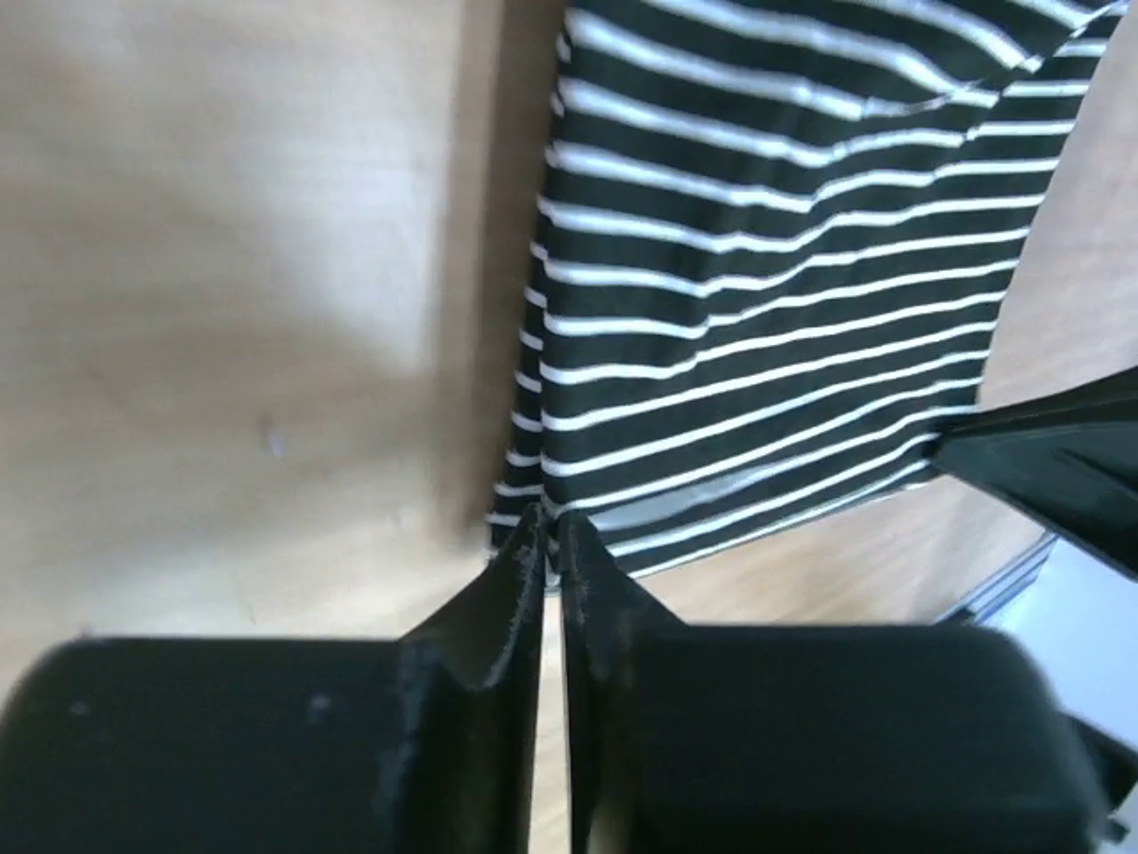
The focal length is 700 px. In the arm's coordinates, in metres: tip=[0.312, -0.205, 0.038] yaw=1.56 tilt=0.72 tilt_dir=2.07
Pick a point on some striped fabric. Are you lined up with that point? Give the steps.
Striped fabric: at (795, 187)
Going straight down, the gripper lands at: (481, 456)
Gap right in the picture ≈ 0.079 m
Gap up in the picture ≈ 0.057 m
Picture right, in the arm's axes = (cos(yaw), sin(yaw)) = (cos(1.56), sin(1.56)) = (0.011, 1.000)
Picture up, in the arm's axes = (-sin(yaw), cos(yaw)) = (-1.000, 0.011)
Move = gap right · picture right + gap up · picture up = 0.079 · (0.011, 1.000) + 0.057 · (-1.000, 0.011) = (-0.056, 0.080) m
Goal = tip + move = (0.312, -0.205) + (-0.056, 0.080) = (0.256, -0.125) m
Length of the move = √((-0.056)² + 0.080²) = 0.098 m
Lined up (within 0.02 m)? 0.098 ≥ 0.02, so no
